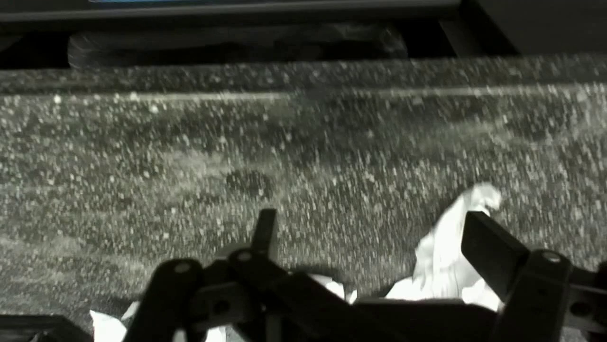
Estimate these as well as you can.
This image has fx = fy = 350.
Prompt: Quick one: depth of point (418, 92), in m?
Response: The camera sees point (418, 92) at a depth of 0.186 meters.

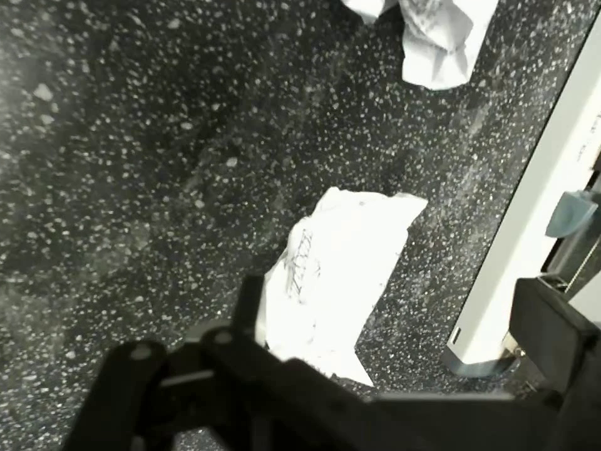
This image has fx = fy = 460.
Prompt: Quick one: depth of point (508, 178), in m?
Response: The camera sees point (508, 178) at a depth of 0.280 meters.

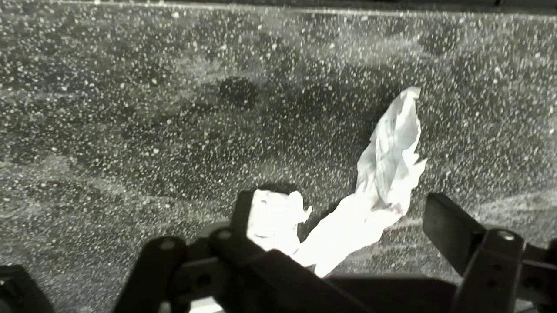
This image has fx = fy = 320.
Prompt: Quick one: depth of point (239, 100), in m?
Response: The camera sees point (239, 100) at a depth of 0.289 meters.

